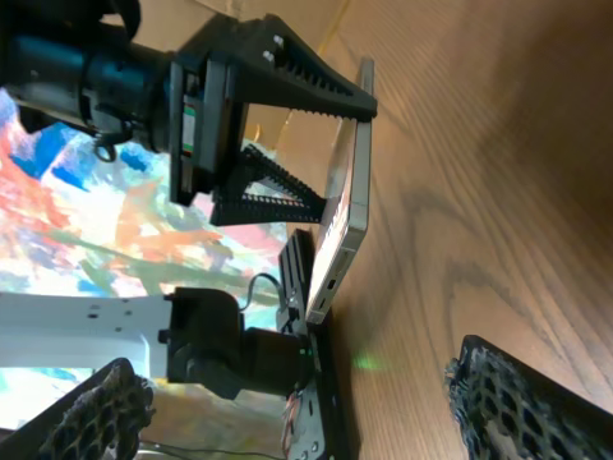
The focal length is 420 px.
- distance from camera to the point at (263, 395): 45.4 cm
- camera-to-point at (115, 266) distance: 108.2 cm
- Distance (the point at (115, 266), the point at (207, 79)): 102.6 cm
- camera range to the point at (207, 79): 18.5 cm
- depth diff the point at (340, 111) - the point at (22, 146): -63.0 cm
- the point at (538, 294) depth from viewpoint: 25.0 cm
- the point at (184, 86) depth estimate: 19.4 cm
